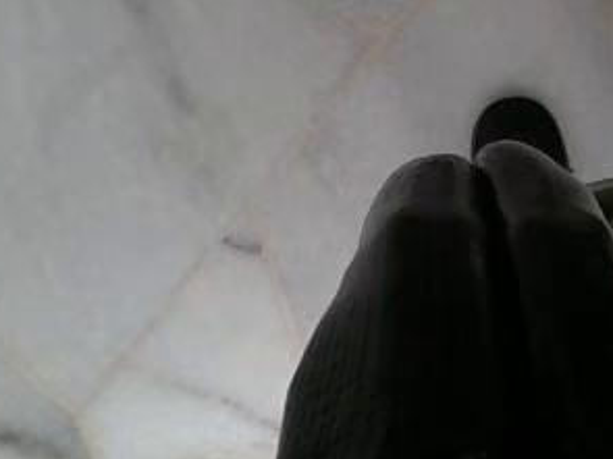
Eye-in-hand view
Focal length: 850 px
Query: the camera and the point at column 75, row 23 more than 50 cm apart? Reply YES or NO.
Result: YES
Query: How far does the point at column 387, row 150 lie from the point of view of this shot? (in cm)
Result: about 63.2 cm
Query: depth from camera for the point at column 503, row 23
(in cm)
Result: about 59.8 cm
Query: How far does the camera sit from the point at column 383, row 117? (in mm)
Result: about 628 mm
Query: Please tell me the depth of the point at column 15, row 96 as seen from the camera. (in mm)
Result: about 691 mm
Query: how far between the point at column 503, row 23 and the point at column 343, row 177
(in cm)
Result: about 16.7 cm
